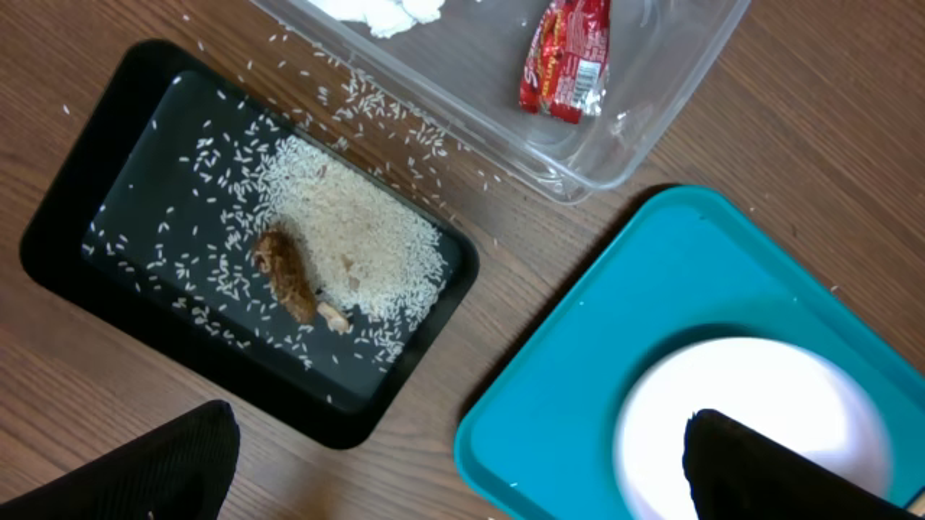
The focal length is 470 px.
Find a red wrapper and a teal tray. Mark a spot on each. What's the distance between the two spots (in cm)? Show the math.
Red wrapper: at (567, 58), depth ~ 32.1 cm
Teal tray: at (691, 280), depth ~ 37.9 cm
Difference across the image ~ 19.2 cm
Depth difference = 37.9 - 32.1 = 5.8 cm
Total distance = sqrt(difference across the image**2 + depth difference**2) = sqrt(19.2**2 + 5.8**2) = 20.1 cm
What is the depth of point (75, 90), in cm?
32.9
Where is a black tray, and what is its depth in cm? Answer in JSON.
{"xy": [123, 175], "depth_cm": 33.9}
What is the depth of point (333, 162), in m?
0.34
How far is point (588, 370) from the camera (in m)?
0.39
